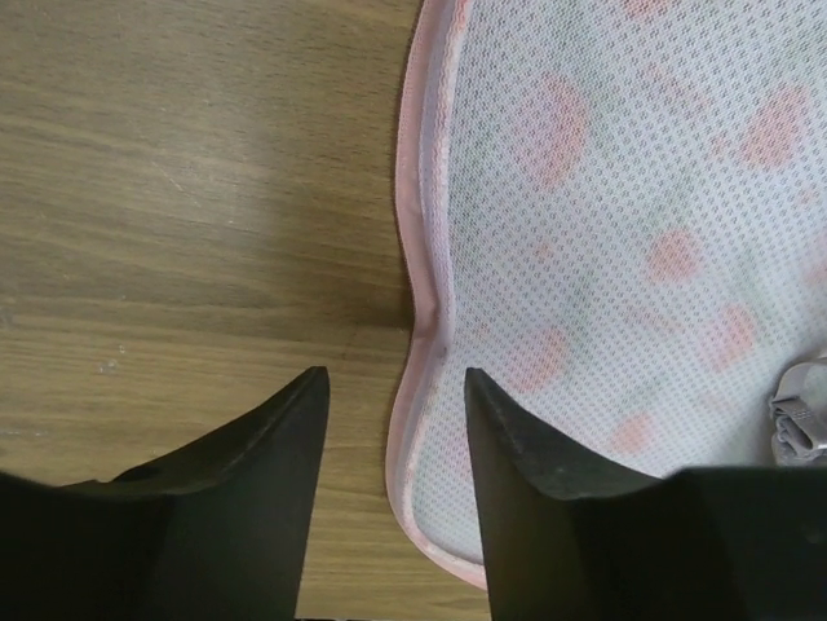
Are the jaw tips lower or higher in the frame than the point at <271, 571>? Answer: higher
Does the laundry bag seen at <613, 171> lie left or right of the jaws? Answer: right
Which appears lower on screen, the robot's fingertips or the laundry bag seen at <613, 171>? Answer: the robot's fingertips
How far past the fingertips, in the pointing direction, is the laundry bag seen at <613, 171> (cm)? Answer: 4.3 centimeters
